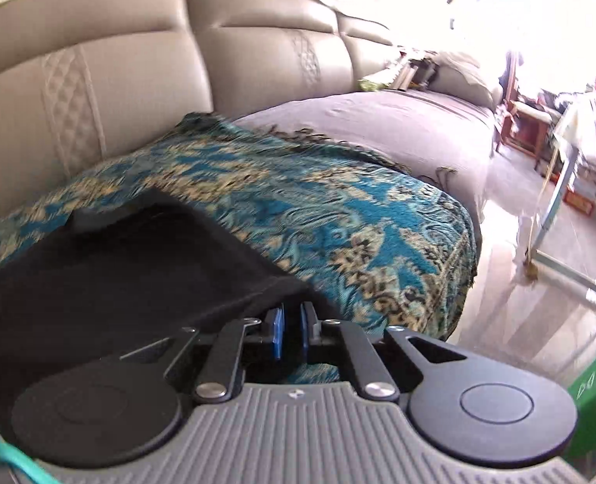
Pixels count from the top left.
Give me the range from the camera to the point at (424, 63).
around 1113 millimetres
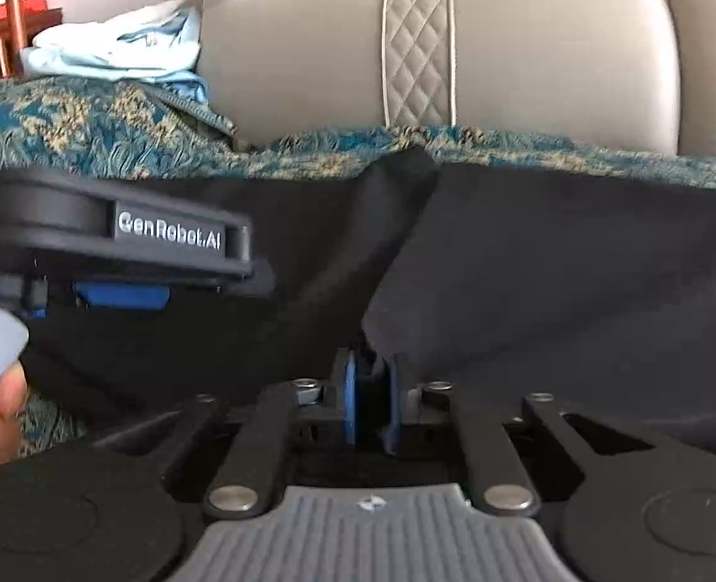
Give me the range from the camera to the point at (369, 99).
around 532 millimetres
